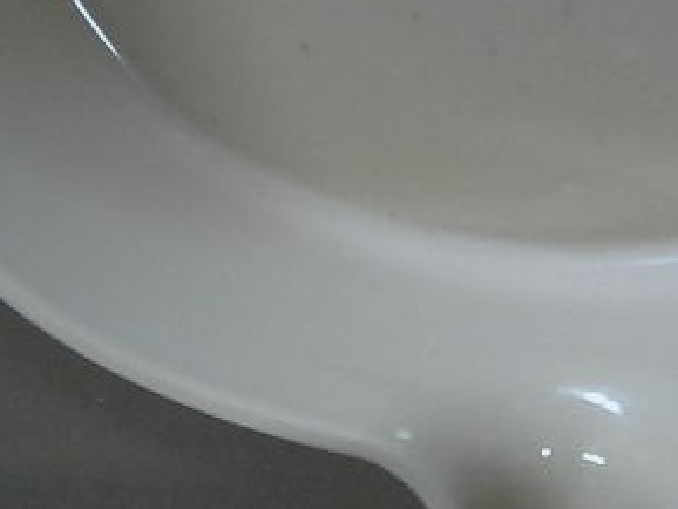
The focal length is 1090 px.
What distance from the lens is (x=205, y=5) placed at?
19.1cm

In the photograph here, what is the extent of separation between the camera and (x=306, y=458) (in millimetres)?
211

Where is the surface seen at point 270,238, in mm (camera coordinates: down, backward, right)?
(-3, -193, -12)

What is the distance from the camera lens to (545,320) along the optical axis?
0.184 m

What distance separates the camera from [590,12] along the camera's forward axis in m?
0.178

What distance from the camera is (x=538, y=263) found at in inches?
7.41

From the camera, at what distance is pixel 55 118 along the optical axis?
194 mm

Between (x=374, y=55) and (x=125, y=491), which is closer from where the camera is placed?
(x=374, y=55)

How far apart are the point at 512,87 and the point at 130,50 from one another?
0.067 meters

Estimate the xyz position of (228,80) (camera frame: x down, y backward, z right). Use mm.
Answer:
(-30, -193, -19)

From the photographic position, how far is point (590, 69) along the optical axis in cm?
18.0

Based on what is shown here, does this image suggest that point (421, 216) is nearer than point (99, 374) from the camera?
Yes

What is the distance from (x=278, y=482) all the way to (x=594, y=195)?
83 millimetres

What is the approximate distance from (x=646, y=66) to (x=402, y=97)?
0.135ft

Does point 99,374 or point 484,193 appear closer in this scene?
point 484,193

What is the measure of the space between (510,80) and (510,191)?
19 mm

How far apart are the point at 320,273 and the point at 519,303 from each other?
3.5cm

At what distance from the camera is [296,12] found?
187 mm

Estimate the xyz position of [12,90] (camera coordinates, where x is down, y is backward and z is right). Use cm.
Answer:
(-2.8, -19.3, -5.5)

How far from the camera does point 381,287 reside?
18.9 centimetres

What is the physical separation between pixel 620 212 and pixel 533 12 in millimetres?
37
